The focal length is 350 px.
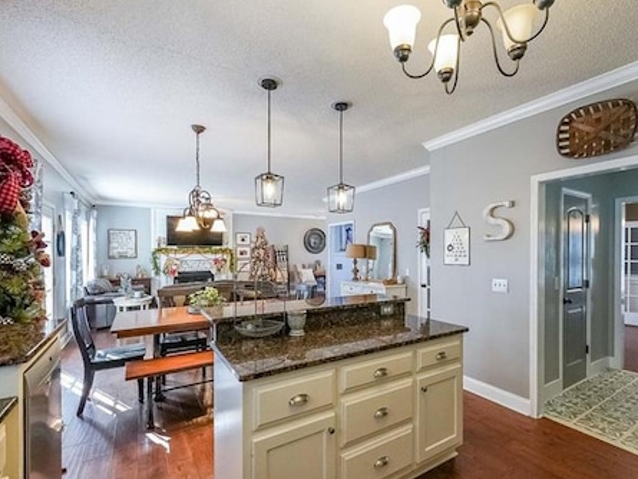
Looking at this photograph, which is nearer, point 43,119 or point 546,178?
point 546,178

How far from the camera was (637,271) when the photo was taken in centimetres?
609

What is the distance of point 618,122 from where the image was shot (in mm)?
2292

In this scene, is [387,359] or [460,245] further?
[460,245]

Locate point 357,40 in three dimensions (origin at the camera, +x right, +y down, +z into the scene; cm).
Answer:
(24, -114, 208)

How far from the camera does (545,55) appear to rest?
85.7 inches

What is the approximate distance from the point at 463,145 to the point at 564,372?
2466 millimetres

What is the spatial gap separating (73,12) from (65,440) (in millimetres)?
2884

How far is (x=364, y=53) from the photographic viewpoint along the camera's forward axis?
2209mm

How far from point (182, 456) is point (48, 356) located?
1.32m

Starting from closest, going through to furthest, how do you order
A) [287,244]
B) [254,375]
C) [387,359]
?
[254,375]
[387,359]
[287,244]

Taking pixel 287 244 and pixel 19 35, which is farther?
pixel 287 244

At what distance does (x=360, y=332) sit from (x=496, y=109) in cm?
229

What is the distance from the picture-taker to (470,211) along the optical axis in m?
3.41

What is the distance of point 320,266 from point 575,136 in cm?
877

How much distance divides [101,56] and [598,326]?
5145 mm

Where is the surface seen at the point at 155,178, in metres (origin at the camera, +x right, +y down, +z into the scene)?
(-2.68, -0.99, 6.14)

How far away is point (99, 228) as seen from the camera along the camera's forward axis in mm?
8606

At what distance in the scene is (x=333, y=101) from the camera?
2914 millimetres

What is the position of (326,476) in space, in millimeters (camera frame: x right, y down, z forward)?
(44, 1175, 1653)

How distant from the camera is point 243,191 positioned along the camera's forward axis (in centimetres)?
717

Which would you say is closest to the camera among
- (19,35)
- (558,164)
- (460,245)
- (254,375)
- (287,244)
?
(254,375)

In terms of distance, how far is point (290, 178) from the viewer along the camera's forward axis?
19.1 feet
